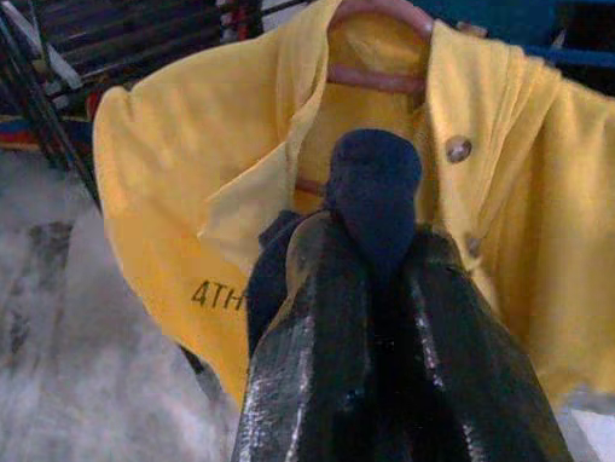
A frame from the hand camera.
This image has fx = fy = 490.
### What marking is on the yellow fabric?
Dark lettering reading "4TH".

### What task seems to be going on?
Handling clothes with a gripper

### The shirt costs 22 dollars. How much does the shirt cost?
The shirt costs 22 dollars.

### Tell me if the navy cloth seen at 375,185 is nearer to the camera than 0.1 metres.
Yep

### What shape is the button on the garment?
The button is round.

